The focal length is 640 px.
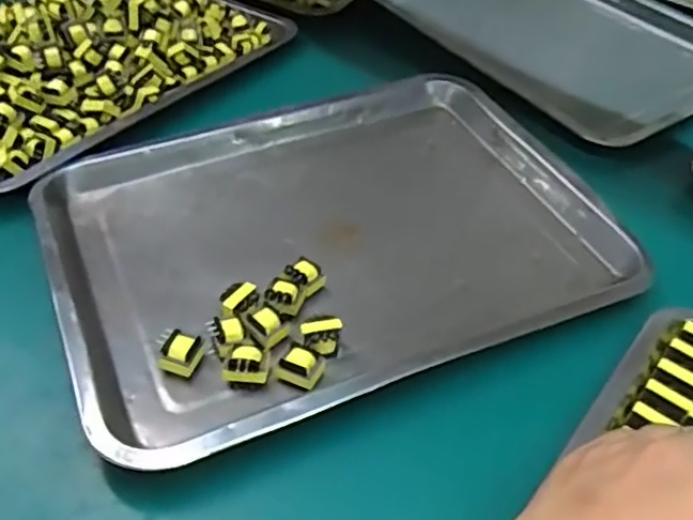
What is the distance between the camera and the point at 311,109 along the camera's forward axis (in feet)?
1.84

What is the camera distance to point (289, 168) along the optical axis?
52.9 centimetres

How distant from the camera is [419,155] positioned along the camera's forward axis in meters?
0.55

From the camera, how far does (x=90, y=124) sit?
0.54 metres

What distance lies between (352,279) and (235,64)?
1.023ft

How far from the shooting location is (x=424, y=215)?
50.1 cm

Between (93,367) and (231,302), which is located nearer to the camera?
(93,367)

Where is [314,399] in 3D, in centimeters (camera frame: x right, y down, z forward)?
(-1.7, 7.5, 34.8)

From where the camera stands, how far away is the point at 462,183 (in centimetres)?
52.7

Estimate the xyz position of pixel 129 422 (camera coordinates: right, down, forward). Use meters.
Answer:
(-0.116, 0.087, 0.346)

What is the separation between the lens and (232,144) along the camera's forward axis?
547 millimetres

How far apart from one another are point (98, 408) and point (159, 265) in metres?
0.13

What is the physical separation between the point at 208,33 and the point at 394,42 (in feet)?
0.72

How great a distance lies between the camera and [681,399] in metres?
0.36

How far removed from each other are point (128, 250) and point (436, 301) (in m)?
0.22

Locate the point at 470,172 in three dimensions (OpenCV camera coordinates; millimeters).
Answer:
(103, -73, 536)

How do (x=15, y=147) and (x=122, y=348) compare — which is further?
(x=15, y=147)

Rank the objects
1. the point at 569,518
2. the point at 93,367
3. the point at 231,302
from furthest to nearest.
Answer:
the point at 231,302 → the point at 93,367 → the point at 569,518

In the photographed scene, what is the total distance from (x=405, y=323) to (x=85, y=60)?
375 mm

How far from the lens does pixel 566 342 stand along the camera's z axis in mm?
408

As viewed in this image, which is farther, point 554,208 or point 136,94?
point 136,94

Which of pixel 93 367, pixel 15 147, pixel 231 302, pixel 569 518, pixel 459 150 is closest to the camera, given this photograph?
pixel 569 518

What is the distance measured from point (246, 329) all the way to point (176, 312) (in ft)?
0.20
